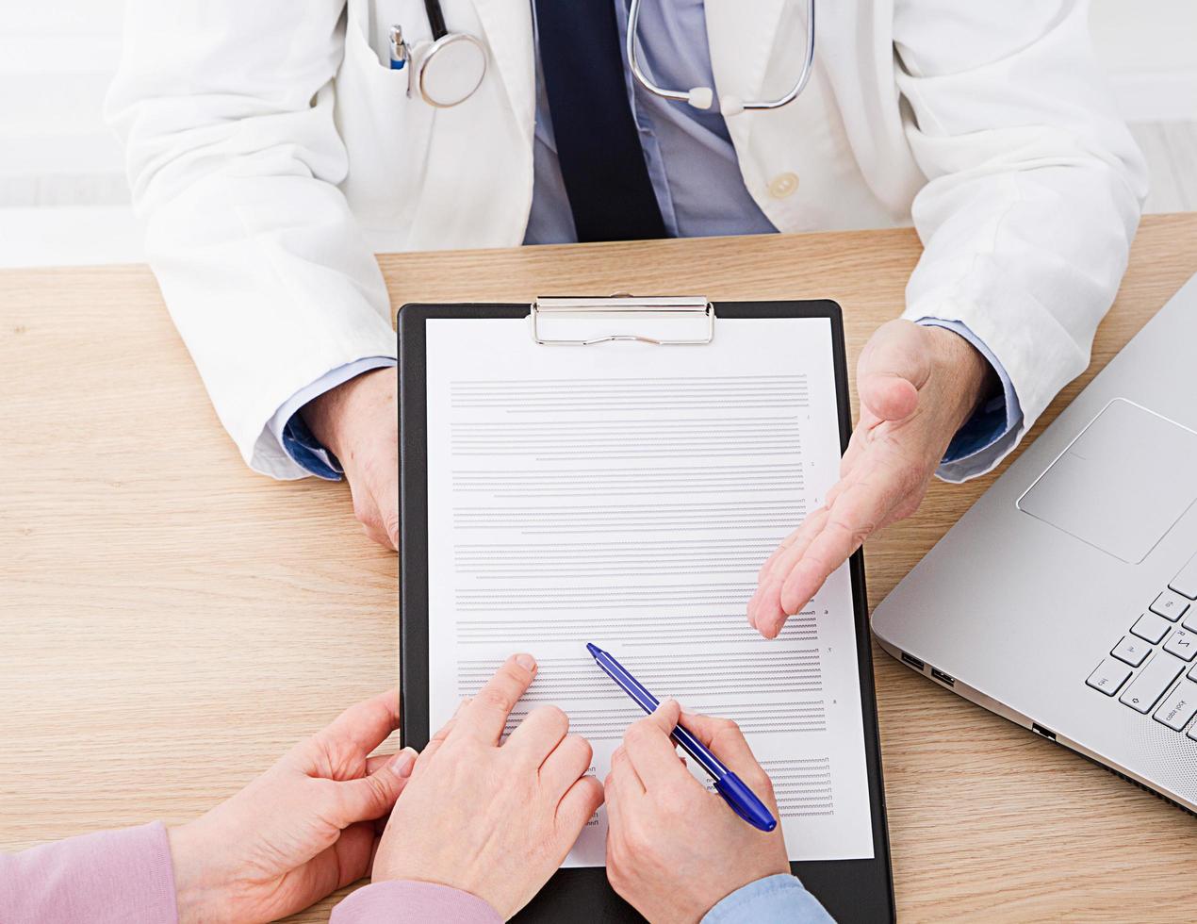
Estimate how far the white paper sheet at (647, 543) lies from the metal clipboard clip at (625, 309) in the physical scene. The distance is about 12.8 cm.
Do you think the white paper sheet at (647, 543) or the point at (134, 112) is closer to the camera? The white paper sheet at (647, 543), I think.
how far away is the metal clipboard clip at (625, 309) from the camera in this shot 91.4 cm or so.
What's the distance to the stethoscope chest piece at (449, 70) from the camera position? 110.6 cm, roughly.
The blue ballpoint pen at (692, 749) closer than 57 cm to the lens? no
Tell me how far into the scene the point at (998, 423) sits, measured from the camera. It's 99.1 cm away.
